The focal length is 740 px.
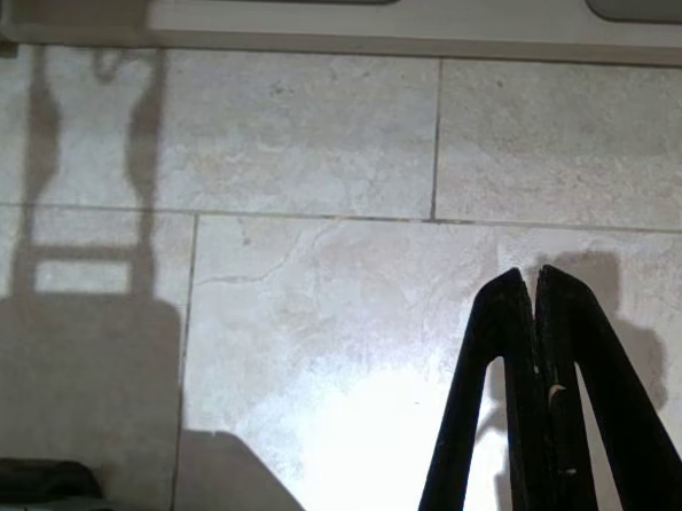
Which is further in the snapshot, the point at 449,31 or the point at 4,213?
the point at 4,213

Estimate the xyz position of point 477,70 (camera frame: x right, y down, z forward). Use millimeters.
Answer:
(111, -149, 601)

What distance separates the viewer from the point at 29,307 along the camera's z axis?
63.5 centimetres

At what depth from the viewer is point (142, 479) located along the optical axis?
1.946ft

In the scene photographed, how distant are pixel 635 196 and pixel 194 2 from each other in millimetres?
373

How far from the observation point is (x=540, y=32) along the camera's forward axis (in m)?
0.56

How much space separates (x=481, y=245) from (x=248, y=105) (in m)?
0.22

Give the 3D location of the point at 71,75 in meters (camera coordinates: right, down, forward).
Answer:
(-0.214, -0.145, 0.663)

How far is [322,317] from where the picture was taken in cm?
58.6

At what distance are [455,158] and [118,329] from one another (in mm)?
297

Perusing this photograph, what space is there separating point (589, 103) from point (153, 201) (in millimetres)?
357

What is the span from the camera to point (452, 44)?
58.3 centimetres

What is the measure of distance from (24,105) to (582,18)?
0.45 m

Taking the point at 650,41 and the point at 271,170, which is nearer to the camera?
the point at 650,41

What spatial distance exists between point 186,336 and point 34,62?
262 millimetres

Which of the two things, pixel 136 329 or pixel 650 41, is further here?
pixel 136 329

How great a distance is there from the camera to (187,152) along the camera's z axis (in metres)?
0.63

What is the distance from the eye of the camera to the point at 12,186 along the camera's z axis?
656mm

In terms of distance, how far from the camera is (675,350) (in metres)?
0.53

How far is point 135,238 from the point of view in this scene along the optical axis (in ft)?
2.06

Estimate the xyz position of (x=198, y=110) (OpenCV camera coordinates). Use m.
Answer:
(-0.110, -0.116, 0.637)
